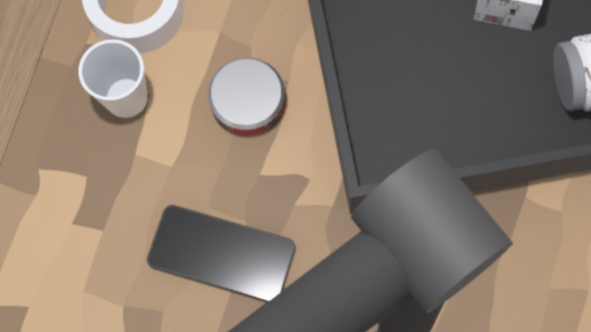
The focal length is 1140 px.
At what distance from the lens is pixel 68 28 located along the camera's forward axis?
1335 millimetres

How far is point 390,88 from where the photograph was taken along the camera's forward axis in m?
1.298

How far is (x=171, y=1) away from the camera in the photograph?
128.7 cm

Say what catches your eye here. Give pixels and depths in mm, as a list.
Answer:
- phone (221, 253): 1247 mm
- cup (115, 77): 1300 mm

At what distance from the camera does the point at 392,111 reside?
129.0cm

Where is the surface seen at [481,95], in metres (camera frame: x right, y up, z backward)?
(0.211, 0.081, -1.292)

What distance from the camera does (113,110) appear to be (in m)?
1.273

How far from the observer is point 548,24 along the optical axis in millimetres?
1312

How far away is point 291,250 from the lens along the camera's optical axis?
1245 millimetres

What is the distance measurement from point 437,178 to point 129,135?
818mm

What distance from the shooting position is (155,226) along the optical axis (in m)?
1.267

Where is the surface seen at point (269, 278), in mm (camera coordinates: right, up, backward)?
(-28, -122, -1238)
